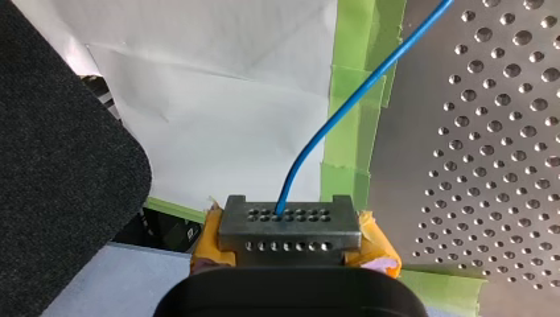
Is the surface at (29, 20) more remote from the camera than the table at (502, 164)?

yes

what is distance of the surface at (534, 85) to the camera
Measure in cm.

Approximately 23.7 cm.

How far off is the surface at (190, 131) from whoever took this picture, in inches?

15.8 in.

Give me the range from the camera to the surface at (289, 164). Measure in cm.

Approximately 36.5 cm.

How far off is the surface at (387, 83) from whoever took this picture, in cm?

Maybe 27.5 cm.

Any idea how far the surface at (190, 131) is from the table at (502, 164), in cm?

Straight line: 27.7 cm.

